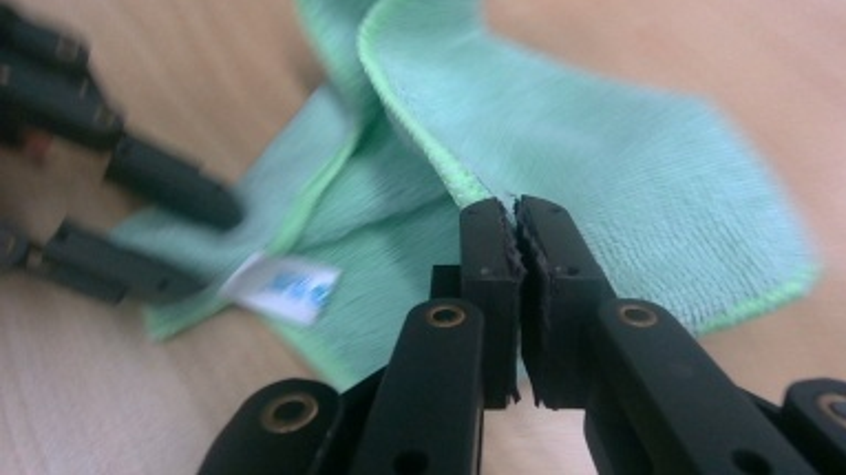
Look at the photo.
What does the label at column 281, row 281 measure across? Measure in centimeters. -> 2.2 cm.
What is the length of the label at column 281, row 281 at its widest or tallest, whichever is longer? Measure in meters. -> 0.033 m.
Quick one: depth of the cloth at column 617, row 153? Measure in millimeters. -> 177 mm.
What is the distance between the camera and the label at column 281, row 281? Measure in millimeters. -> 167 mm.
